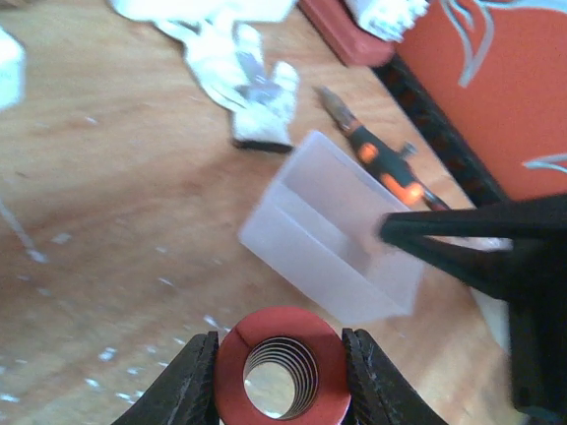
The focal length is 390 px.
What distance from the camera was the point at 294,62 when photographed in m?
0.52

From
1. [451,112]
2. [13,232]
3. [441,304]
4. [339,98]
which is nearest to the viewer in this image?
[13,232]

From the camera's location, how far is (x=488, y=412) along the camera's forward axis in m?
0.39

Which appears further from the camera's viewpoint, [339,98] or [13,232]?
[339,98]

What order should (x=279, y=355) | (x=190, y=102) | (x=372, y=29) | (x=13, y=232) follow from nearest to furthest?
1. (x=279, y=355)
2. (x=13, y=232)
3. (x=190, y=102)
4. (x=372, y=29)

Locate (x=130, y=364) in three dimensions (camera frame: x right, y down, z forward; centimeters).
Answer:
(-9.9, 9.8, 24.3)

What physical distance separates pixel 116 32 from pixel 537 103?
57.4cm

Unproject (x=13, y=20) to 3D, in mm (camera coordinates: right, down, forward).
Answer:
(-232, -165, 324)

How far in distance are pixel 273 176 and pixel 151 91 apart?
0.473 ft

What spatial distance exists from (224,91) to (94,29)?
0.449ft

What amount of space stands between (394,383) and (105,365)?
225mm

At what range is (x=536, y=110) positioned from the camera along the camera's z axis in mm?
569

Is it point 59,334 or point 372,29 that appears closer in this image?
point 59,334

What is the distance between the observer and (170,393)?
0.06m

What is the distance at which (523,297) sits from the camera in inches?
6.84

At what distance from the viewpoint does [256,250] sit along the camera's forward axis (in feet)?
1.08

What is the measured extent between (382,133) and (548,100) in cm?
24.8

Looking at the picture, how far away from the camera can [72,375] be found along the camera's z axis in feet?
0.74

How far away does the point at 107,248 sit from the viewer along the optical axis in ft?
0.89

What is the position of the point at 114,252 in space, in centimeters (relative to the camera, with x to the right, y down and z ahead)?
(-12.2, 2.9, 27.3)

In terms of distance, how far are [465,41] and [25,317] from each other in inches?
26.54

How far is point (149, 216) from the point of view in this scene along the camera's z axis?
0.987ft

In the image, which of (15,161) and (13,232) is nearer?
(13,232)
